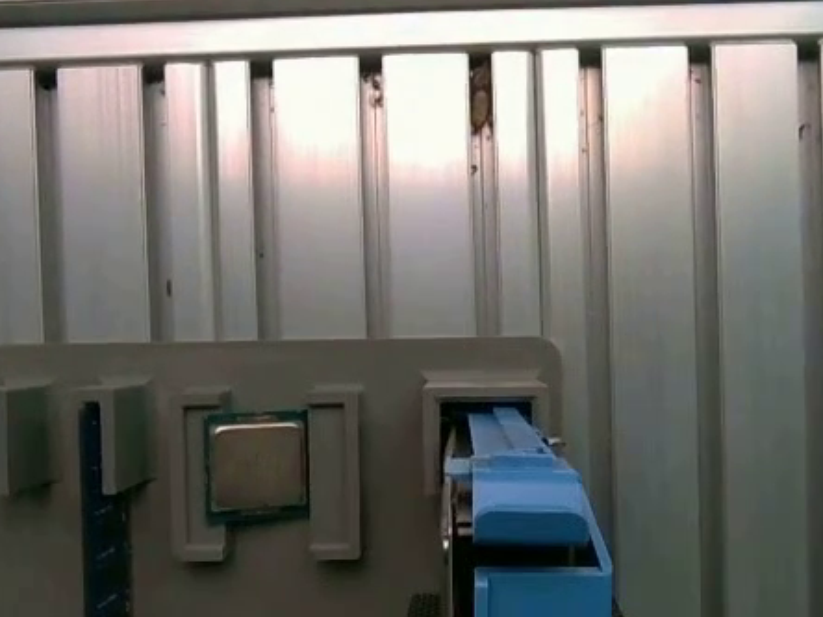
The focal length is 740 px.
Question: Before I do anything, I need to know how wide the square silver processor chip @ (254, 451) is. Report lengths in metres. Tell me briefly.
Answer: The span of the square silver processor chip @ (254, 451) from edge to edge is 0.032 metres.

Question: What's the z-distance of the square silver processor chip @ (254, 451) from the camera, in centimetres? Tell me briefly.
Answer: In this image, the depth of the square silver processor chip @ (254, 451) is roughly 25.2 centimetres.

